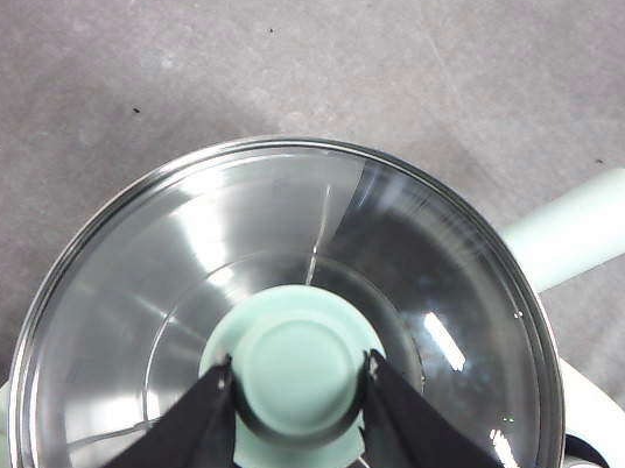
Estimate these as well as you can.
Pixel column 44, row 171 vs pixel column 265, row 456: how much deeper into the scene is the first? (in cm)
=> 20.3 centimeters
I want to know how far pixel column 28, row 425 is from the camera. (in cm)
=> 14.7 centimeters
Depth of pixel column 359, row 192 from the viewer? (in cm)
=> 17.5 centimeters
